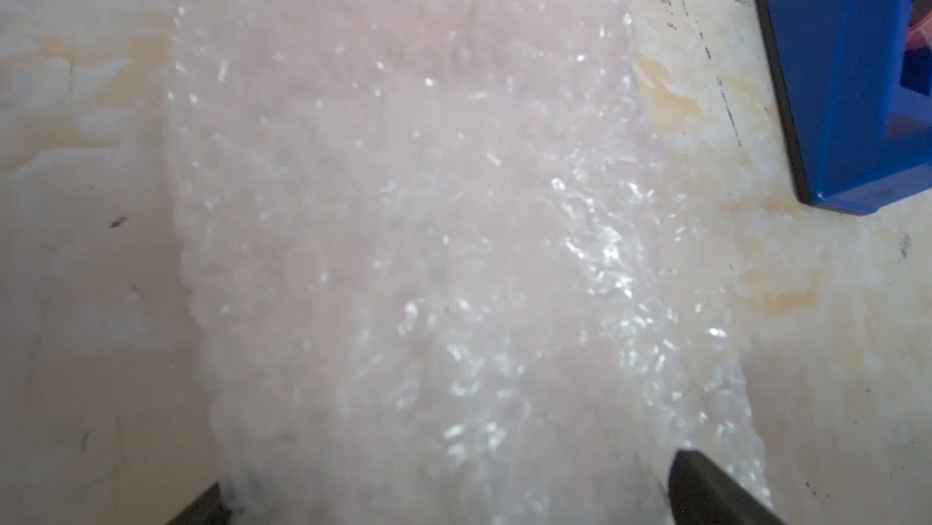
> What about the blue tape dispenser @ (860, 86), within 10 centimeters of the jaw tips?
no
